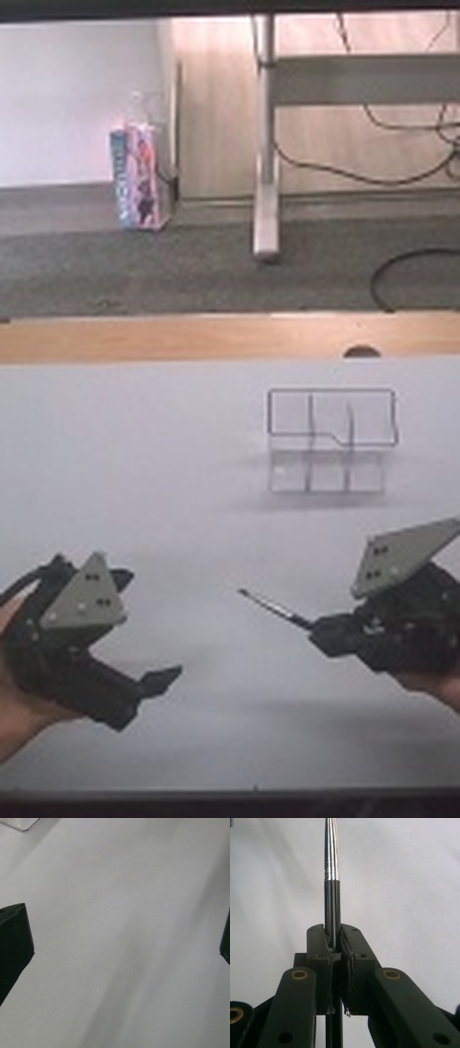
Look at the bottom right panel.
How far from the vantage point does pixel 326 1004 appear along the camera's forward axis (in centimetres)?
8.1

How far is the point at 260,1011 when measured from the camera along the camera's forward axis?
62mm

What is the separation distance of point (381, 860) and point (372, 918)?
0.08 meters

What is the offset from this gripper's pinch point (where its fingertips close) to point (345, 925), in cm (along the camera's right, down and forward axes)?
(0.9, -1.3, 1.1)

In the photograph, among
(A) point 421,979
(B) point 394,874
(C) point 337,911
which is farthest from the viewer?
(B) point 394,874

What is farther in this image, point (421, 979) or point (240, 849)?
point (240, 849)

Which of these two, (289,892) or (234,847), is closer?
(289,892)

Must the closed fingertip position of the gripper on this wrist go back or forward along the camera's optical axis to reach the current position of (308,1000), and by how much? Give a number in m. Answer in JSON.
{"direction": "back", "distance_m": 0.052}

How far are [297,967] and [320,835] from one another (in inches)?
9.21

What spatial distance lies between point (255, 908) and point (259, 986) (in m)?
0.09

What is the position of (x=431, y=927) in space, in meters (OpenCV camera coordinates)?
(0.082, -0.005, 0.216)

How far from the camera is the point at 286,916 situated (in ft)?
0.70

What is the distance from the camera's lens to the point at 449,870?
0.812 ft

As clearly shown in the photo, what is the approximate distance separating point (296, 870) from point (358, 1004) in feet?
0.65

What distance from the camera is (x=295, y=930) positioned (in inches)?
8.19

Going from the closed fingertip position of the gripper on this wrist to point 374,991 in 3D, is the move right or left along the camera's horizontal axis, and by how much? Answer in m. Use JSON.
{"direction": "right", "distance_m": 0.019}

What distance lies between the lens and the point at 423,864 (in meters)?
0.25

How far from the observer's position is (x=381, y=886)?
235 millimetres

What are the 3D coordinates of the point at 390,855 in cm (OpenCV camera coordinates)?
(5.2, -9.0, 25.4)

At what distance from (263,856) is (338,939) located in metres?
0.20

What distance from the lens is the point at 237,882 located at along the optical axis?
0.23 m

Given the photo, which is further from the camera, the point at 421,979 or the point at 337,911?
the point at 421,979

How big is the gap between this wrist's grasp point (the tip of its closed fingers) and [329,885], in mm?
34

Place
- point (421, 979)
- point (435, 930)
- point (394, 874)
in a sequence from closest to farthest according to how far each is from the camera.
point (421, 979) → point (435, 930) → point (394, 874)

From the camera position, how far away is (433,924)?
21.8 cm

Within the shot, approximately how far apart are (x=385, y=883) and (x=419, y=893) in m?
0.04

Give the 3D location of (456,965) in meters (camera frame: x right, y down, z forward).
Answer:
(0.097, 0.028, 0.201)
